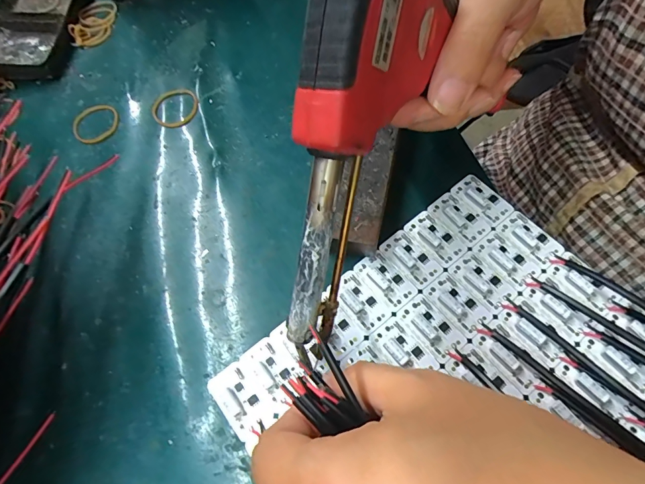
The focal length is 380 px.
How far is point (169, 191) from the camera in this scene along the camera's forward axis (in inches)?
9.89

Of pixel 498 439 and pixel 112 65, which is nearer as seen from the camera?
pixel 498 439

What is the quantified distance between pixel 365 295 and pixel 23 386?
0.623ft

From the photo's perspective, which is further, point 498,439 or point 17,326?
point 17,326

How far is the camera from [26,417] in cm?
19.6

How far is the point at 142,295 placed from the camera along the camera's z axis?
22.2cm

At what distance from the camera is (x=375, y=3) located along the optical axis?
0.131 metres

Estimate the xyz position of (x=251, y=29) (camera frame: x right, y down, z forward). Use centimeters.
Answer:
(-6.0, -17.8, 31.8)

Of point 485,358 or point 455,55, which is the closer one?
point 455,55

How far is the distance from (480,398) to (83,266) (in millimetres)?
229

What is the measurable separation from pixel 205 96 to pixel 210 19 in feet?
0.297

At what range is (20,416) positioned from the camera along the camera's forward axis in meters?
0.196

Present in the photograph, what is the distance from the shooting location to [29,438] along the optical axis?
19.0 centimetres

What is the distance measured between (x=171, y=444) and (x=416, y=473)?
0.448 feet

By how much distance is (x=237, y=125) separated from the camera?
0.272 metres

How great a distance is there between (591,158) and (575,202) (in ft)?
0.109

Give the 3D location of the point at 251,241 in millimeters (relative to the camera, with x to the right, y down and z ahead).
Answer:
(-43, 0, 231)

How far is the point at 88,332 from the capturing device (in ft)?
0.706

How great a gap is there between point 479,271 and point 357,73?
13.2 cm

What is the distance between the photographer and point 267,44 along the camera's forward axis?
0.306 meters

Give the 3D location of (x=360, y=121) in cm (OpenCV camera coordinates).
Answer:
(1.4, -4.5, 14.2)

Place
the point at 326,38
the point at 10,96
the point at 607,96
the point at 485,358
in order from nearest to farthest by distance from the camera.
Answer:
1. the point at 326,38
2. the point at 485,358
3. the point at 607,96
4. the point at 10,96

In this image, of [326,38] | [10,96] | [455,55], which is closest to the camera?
[326,38]
